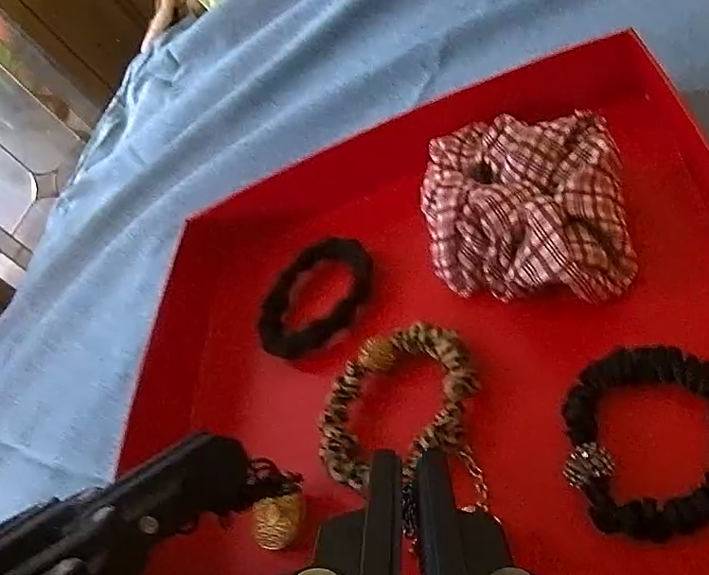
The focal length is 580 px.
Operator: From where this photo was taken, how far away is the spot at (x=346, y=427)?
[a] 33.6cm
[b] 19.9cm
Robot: b
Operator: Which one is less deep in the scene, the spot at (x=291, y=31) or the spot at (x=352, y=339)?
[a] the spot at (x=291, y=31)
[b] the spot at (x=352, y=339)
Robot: b
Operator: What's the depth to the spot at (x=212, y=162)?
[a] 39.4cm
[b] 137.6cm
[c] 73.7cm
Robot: a
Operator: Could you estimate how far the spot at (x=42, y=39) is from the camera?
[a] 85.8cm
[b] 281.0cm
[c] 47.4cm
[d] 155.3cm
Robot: a
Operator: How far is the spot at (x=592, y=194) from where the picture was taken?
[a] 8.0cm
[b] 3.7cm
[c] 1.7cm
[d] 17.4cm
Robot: d
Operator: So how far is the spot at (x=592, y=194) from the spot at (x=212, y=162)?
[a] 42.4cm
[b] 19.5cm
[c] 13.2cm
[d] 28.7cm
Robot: d
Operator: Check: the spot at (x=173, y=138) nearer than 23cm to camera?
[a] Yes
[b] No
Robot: b
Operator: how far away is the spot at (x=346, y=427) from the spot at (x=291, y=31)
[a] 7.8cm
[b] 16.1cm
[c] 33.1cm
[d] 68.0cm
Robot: c
